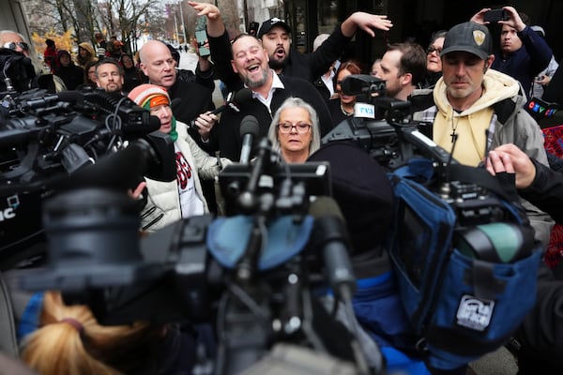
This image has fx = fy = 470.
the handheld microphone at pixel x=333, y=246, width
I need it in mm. Roughly 46 millimetres.
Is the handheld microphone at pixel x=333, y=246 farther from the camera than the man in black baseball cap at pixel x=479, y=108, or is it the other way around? The man in black baseball cap.
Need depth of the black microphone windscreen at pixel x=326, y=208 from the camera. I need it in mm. Roughly 758 millimetres.
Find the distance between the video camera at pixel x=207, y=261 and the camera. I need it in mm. Roughly 702 millimetres.
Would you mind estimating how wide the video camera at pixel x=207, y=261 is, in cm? Roughly 29.3 centimetres.
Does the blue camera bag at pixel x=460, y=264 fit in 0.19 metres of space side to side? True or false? False.
